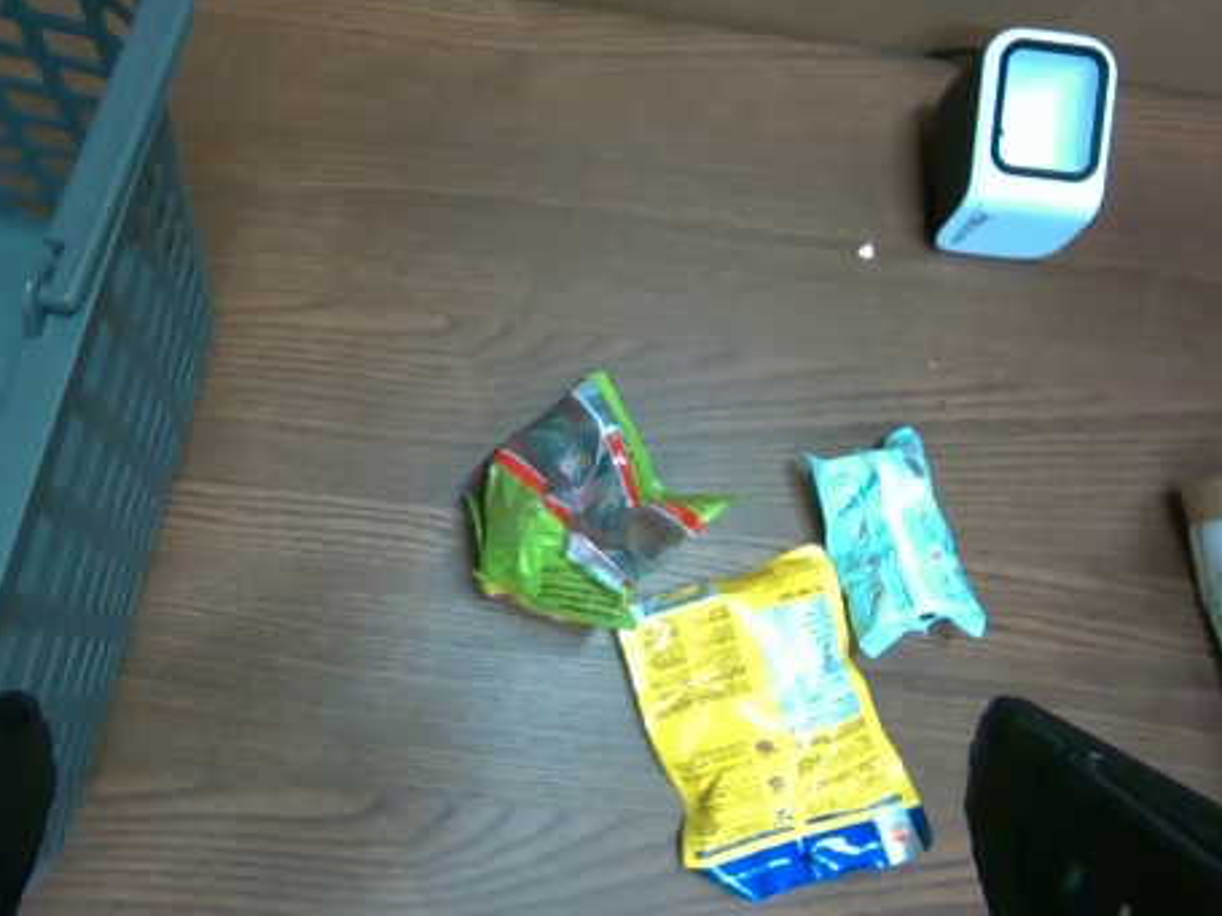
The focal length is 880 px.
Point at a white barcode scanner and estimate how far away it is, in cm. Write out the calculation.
Pixel: (1021, 127)
Opposite edges: (1006, 256), (1031, 32)
Size in pixels = √((1031 - 1006)² + (256 - 32)²) = 225 px
Physical size ≈ 13.9 cm
Distance = focal length × physical size / size in pixels = 880 × 13.9 / 225 = 54.4 cm
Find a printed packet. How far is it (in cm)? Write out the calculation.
Pixel: (581, 522)
Opposite edges: (503, 444), (640, 577)
Size in pixels = √((640 - 503)² + (577 - 444)²) = 191 px
Physical size ≈ 10.5 cm
Distance = focal length × physical size / size in pixels = 880 × 10.5 / 191 = 48.4 cm
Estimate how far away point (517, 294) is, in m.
0.562
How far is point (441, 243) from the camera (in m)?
0.567
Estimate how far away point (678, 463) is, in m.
0.539
